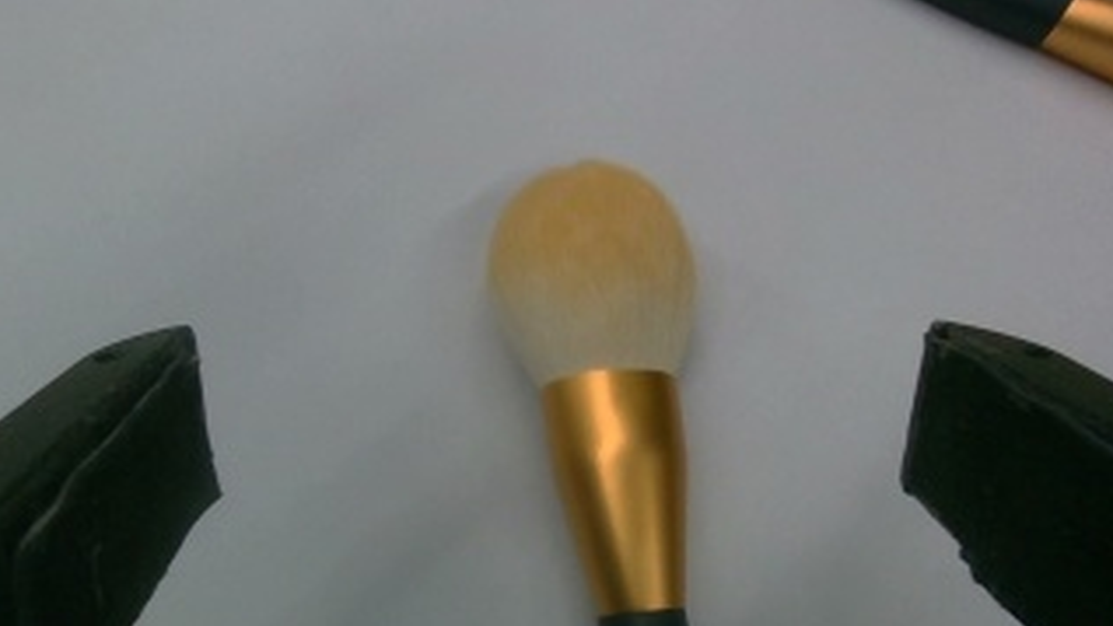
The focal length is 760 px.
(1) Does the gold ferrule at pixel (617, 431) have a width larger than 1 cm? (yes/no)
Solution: Yes
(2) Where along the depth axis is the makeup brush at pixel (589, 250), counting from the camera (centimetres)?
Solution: 15.4
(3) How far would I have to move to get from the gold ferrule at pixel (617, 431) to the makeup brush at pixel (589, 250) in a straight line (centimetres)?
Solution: 3.7
